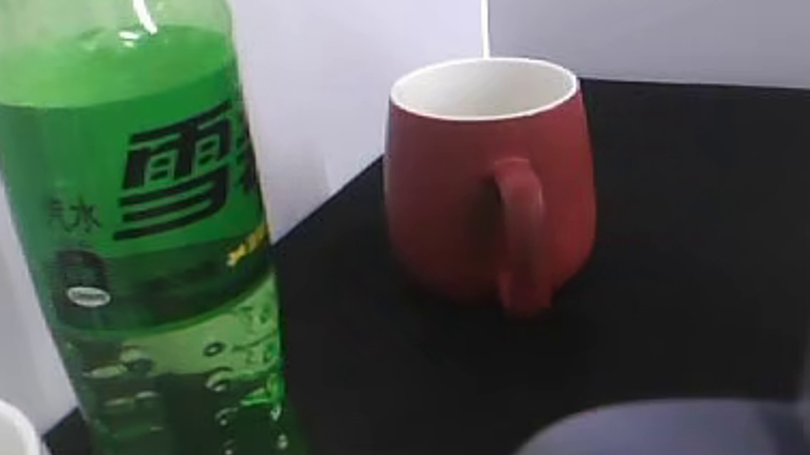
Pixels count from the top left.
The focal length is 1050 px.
(1) Passing an item from the spot of the green soda bottle seen at (140, 258) to the spot of the red-brown mug, which image direction does it move: right or left?
Solution: right
(2) If the green soda bottle seen at (140, 258) rolls and bumps the red-brown mug, does the red-brown mug get pushed right or left as the camera sees it?
Solution: right
(3) Suppose the green soda bottle seen at (140, 258) and the red-brown mug were aligned directly in front of the lens, one behind the other. Which would hide the other, the green soda bottle seen at (140, 258) or the red-brown mug?
Solution: the green soda bottle
(4) If a function returns true when its first argument is nearer the camera, does `check(the green soda bottle seen at (140, 258), the red-brown mug)` return true?
Solution: yes
